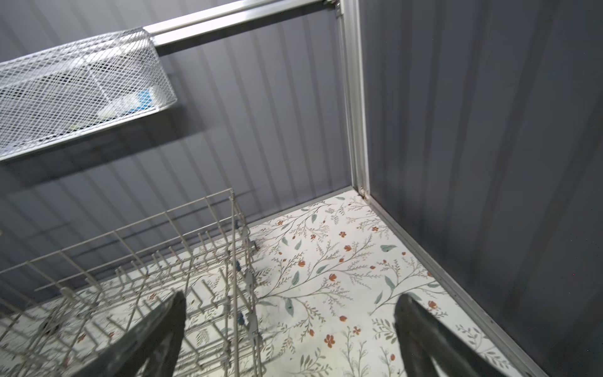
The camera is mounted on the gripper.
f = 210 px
1. Depth to the point at [490, 256], please. Measure in millimeters.
Approximately 308 millimeters.
2. Between the point at [104, 142] and the point at [185, 324], how far is it, in millimeters?
Approximately 544 millimeters.
3. From the camera, how far is the point at [185, 324], in millimeters?
Approximately 84 millimeters.
4. Is the point at [321, 53] located more distant from the camera compared to the point at [143, 62]? Write 1 for yes and 0 for no.
1
5. Camera distance of the point at [323, 21], in millimeters?
Approximately 456 millimeters.
6. Can you measure the point at [314, 38] to the point at [143, 62], in millimeters?
Approximately 337 millimeters.
